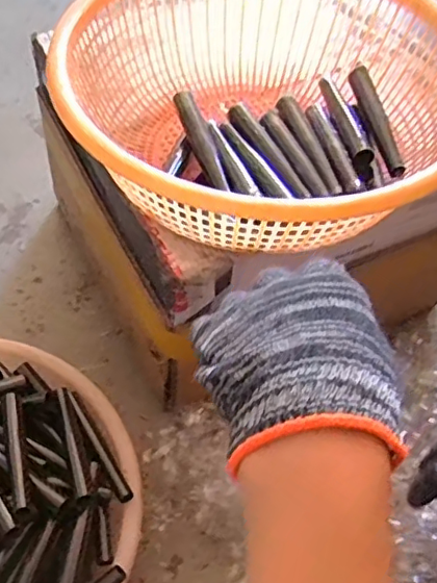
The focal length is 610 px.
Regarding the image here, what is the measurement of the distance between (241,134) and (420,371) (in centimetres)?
43.8

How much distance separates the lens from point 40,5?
130.0cm

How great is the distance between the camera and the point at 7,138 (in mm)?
1082

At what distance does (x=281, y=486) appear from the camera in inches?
8.32

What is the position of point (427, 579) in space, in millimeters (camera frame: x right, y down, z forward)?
(245, 340, 707)

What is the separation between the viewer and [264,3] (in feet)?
2.410

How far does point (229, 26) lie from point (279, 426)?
2.073 feet

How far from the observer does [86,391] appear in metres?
0.697

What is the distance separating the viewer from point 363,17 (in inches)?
28.65

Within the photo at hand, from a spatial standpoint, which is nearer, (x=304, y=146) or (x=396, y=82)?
(x=304, y=146)

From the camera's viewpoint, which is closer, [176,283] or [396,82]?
[176,283]

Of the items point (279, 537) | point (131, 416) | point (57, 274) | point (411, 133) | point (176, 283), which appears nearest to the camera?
point (279, 537)

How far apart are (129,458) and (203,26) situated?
0.504 m

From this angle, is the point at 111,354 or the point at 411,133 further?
the point at 111,354

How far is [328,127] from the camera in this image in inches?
26.40

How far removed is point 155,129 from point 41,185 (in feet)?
1.264

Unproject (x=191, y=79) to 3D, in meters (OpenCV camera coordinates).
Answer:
(-0.034, -0.253, 0.755)

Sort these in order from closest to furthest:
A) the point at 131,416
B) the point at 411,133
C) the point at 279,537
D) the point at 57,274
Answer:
the point at 279,537 < the point at 411,133 < the point at 131,416 < the point at 57,274

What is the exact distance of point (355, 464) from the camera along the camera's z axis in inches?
8.43

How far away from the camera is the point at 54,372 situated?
0.707 metres

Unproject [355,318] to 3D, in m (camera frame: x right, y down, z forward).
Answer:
(0.059, 0.012, 0.266)

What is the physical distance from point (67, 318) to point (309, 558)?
72.9 cm

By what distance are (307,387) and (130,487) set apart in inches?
17.59
